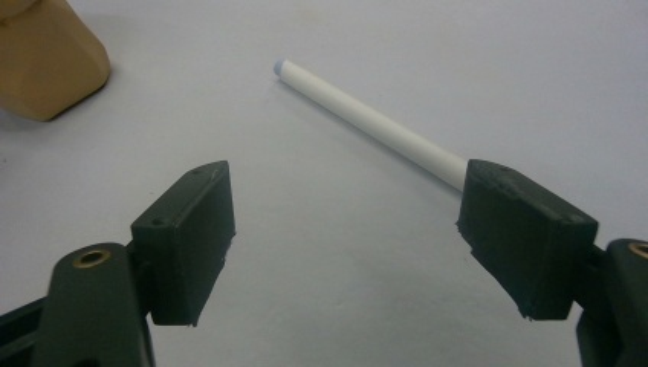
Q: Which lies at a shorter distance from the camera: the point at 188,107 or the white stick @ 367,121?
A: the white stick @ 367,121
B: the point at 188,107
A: A: the white stick @ 367,121
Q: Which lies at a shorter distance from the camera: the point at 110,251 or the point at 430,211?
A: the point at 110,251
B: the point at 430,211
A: A: the point at 110,251
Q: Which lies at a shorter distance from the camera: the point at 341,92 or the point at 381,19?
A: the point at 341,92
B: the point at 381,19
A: A: the point at 341,92
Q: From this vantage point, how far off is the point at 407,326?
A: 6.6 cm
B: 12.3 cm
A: B: 12.3 cm
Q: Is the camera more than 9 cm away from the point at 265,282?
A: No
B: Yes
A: B: Yes
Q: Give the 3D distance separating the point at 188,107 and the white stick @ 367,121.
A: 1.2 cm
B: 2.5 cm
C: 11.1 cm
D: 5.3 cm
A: C: 11.1 cm
